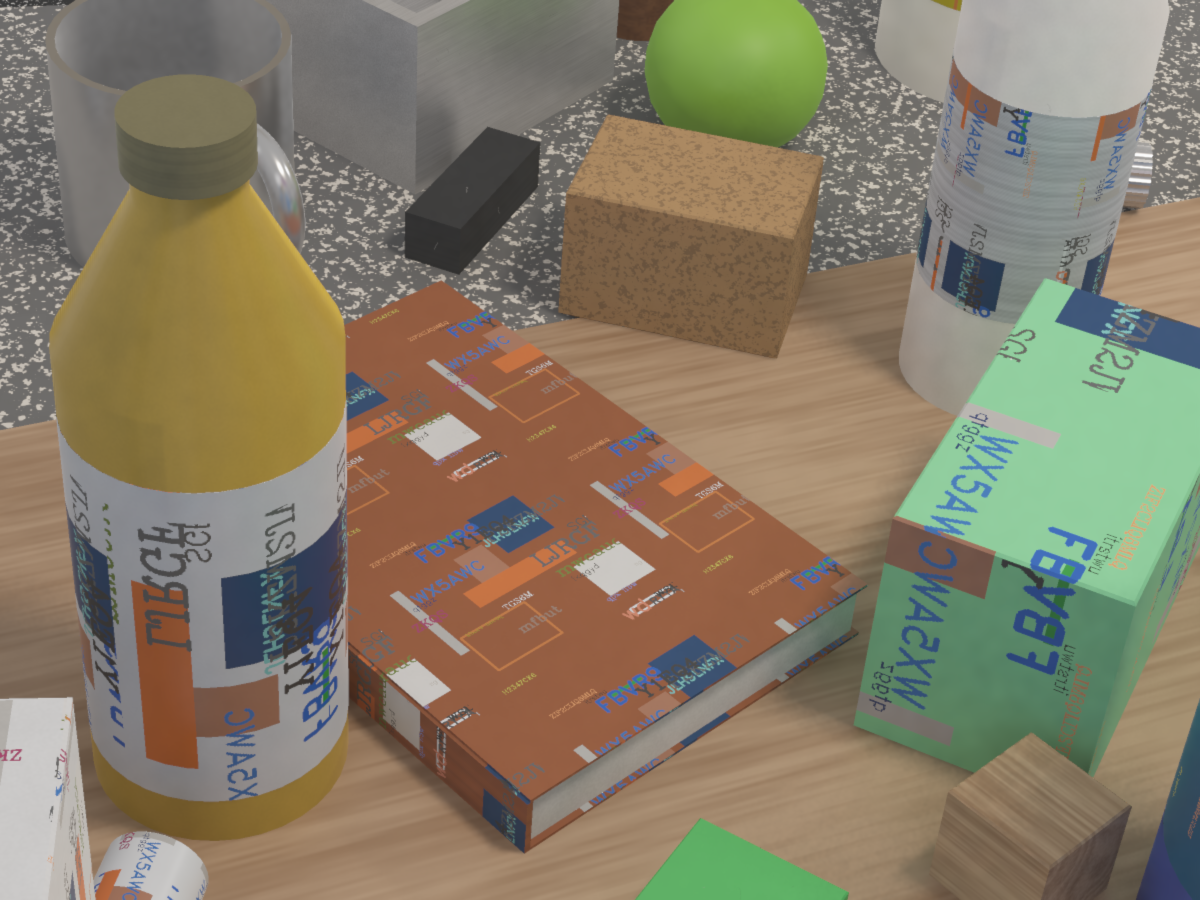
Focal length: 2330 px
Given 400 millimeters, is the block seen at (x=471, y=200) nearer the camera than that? no
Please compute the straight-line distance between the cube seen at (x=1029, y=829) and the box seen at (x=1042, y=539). 73 millimeters
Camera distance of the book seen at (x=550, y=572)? 655 millimeters
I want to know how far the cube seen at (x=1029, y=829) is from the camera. 575 millimeters
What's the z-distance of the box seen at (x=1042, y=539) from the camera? 591 millimeters
